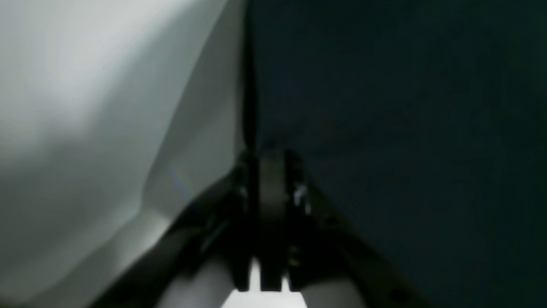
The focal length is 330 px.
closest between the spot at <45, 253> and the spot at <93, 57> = the spot at <45, 253>
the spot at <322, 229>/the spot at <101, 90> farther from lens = the spot at <101, 90>
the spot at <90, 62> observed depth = 15.8 cm
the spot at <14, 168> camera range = 13.9 cm
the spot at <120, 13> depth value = 16.7 cm
